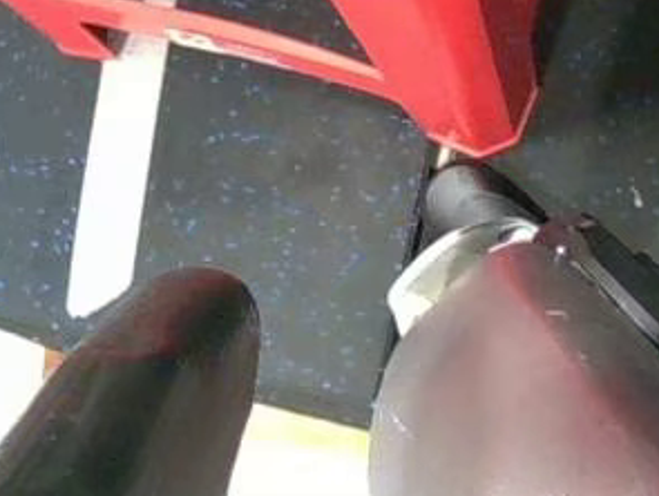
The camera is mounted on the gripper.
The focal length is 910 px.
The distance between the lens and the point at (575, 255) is 271 mm.
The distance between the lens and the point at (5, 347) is 673 mm.
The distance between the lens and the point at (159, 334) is 81 mm.
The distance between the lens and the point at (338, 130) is 652 mm.
